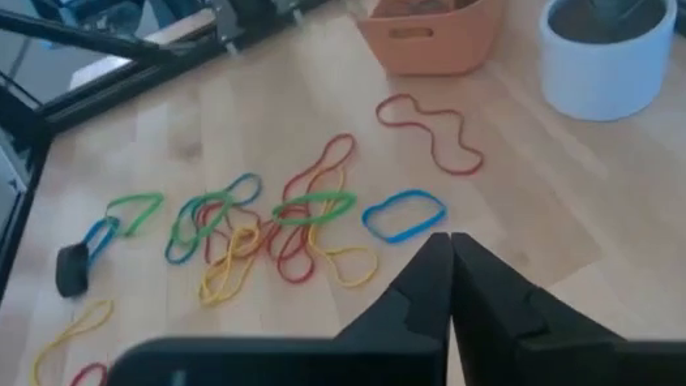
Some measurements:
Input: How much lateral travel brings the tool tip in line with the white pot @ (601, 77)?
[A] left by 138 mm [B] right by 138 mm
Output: [B]
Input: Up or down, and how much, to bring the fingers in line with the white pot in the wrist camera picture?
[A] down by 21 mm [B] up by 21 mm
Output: [B]
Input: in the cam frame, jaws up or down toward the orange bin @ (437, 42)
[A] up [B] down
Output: [A]
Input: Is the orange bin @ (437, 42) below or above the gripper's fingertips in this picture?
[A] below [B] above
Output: [B]
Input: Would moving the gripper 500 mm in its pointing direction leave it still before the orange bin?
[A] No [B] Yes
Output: [A]
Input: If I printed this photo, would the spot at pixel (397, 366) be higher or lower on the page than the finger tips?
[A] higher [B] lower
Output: [B]
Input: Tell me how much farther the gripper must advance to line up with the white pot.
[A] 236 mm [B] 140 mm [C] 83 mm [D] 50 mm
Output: [A]
